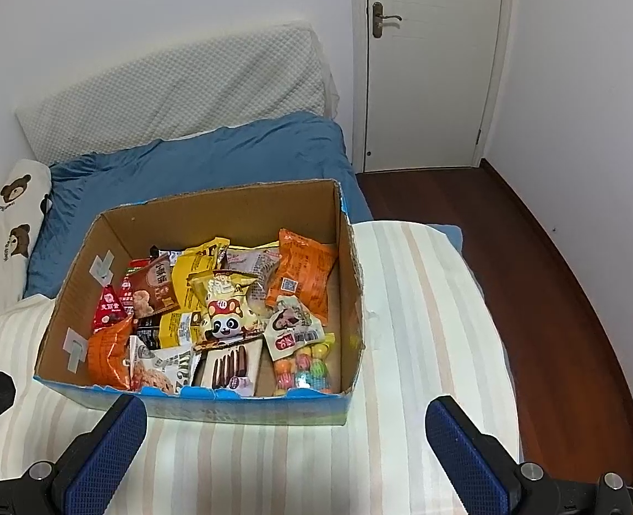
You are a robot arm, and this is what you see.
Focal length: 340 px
### How far away does the point at (19,241) sit from the point where this was shot?
1: 194.1 cm
2: 92.5 cm
3: 134.0 cm
2

### Looking at this photo, would you say the point at (326,303) is nearer to the camera than the point at (365,511)?
1: Yes
2: No
2

### how far away is the point at (326,303) from the point at (431,384)
1: 9.1 cm
2: 5.5 cm
3: 15.1 cm
4: 24.9 cm
3

### Work out which of the point at (405,163) and the point at (345,270) is closer to the camera.
1: the point at (345,270)
2: the point at (405,163)
1

### Depth estimate for the point at (76,280), please.
1: 20.6 cm
2: 35.5 cm
2

### In this picture, how far from the camera is the point at (431,384)?
1: 32.9 cm
2: 18.1 cm
1

